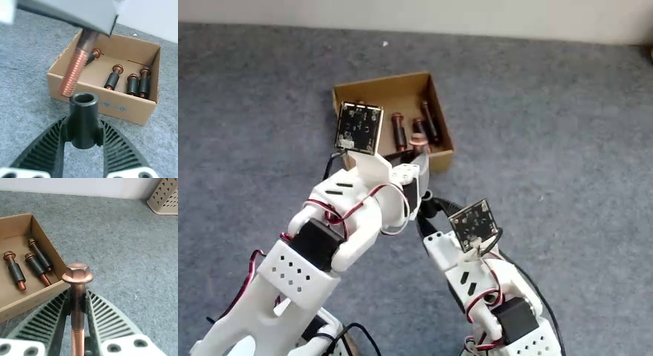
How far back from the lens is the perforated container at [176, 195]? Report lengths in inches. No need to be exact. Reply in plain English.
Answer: The depth is 19in.
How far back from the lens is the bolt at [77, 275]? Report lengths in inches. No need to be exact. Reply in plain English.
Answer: The depth is 4in.
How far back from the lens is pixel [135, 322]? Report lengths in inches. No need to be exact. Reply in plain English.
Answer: The depth is 12in.
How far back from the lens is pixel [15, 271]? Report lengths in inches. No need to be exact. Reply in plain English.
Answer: The depth is 11in.
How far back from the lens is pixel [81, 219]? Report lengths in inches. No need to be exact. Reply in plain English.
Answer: The depth is 17in.
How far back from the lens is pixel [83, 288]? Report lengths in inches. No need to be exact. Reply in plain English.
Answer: The depth is 5in.
